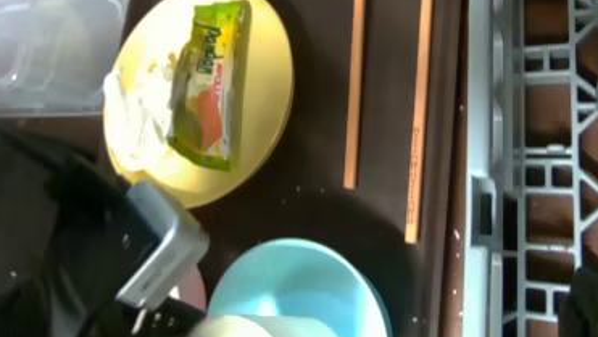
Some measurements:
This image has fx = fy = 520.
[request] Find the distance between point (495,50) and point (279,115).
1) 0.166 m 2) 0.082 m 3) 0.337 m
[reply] 1)
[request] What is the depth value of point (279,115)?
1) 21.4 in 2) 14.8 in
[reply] 2)
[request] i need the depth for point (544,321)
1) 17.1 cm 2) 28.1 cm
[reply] 2)
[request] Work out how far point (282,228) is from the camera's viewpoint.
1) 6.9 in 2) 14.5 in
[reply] 2)
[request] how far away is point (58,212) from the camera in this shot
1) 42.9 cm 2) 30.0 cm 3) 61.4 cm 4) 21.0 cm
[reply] 4)
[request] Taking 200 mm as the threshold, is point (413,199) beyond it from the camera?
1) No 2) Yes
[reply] 2)
